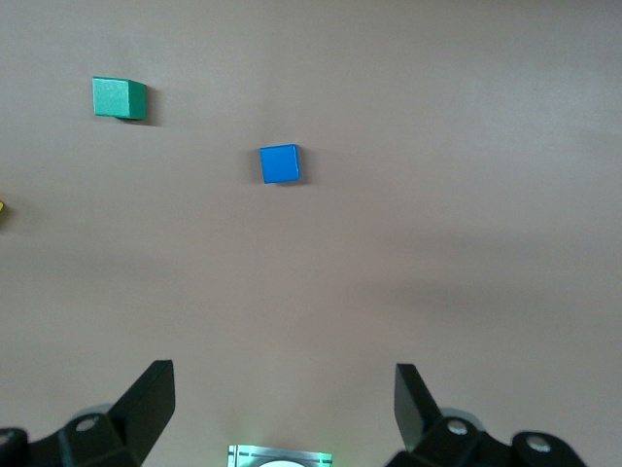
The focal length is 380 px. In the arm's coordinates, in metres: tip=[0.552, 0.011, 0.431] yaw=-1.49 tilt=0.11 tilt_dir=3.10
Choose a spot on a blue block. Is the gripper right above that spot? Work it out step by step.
Blue block: pixel (279, 160)
Spot straight below the gripper: (307, 211)
Gap right in the picture: about -0.037 m
Gap up in the picture: about 0.080 m
Picture right, in the arm's axes = (cos(yaw), sin(yaw)) = (cos(-1.49), sin(-1.49)) = (0.081, -0.997)
Picture up, in the arm's axes = (-sin(yaw), cos(yaw)) = (0.997, 0.081)
Move = gap right * picture right + gap up * picture up = -0.037 * (0.081, -0.997) + 0.080 * (0.997, 0.081) = (0.077, 0.043) m
Target = tip + move = (0.552, 0.011) + (0.077, 0.043) = (0.629, 0.054) m
Length of the move = sqrt(0.077^2 + 0.043^2) = 0.088 m
Lined up (within 0.02 m)? 0.088 >= 0.02, so no
